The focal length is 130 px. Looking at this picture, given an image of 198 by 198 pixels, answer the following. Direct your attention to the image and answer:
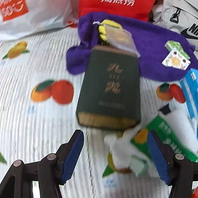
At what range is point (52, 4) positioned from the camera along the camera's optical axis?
0.225 metres

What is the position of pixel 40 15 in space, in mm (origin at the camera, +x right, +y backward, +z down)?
(-150, -232, -202)

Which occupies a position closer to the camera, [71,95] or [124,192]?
[124,192]

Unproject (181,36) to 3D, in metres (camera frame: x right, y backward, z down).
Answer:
(0.281, -0.328, -0.226)

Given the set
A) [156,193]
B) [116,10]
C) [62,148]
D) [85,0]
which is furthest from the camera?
[116,10]

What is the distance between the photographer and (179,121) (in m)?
0.153

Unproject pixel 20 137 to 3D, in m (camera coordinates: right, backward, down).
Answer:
(-0.131, -0.170, 0.062)

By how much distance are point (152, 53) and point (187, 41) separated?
0.642 ft

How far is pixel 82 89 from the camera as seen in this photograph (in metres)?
0.153

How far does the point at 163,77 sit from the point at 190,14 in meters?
0.313

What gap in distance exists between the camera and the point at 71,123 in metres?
0.192

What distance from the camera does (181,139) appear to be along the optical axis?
5.54 inches

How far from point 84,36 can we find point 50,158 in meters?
0.242

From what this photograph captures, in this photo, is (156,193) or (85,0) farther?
(85,0)

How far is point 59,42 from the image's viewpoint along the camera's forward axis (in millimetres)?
282

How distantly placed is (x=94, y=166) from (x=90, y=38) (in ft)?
0.855

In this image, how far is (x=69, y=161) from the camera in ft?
0.258

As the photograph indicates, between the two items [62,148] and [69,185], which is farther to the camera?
[69,185]

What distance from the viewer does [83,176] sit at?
0.154 metres

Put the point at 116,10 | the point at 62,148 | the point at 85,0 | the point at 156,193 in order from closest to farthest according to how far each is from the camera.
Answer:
1. the point at 62,148
2. the point at 156,193
3. the point at 85,0
4. the point at 116,10

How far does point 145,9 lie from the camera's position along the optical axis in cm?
29.3

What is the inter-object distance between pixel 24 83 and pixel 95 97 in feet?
0.541

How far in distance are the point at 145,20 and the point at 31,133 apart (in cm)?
43.7
